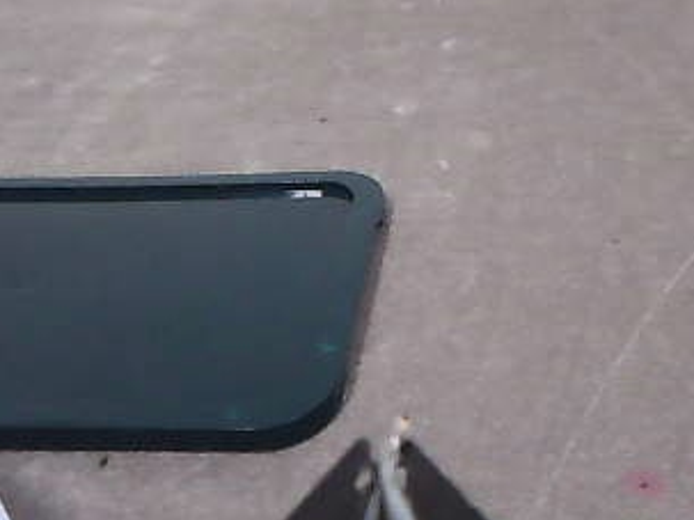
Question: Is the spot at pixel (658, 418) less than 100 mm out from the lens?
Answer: no

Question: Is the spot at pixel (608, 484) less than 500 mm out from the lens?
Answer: yes

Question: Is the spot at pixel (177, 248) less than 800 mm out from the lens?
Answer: yes

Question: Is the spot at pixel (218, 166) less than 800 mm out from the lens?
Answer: yes

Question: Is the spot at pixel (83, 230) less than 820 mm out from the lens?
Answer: yes

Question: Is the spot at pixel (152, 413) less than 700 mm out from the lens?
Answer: yes

